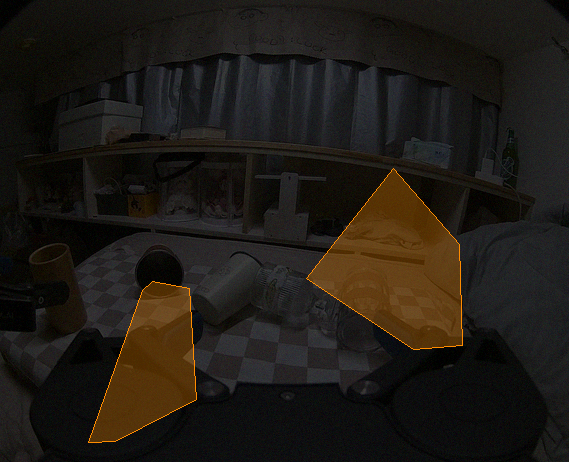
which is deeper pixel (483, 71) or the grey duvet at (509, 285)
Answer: Pixel (483, 71)
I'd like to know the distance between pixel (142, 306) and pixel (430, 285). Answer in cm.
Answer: 71.8 centimetres
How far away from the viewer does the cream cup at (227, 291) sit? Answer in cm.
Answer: 36.4 centimetres
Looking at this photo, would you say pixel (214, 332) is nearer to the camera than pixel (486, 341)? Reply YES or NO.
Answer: NO
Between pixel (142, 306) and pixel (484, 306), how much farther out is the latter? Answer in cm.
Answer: 6.7 centimetres
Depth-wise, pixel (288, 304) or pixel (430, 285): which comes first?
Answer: Pixel (288, 304)
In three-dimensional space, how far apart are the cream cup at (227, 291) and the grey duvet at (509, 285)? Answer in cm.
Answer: 55.0 centimetres
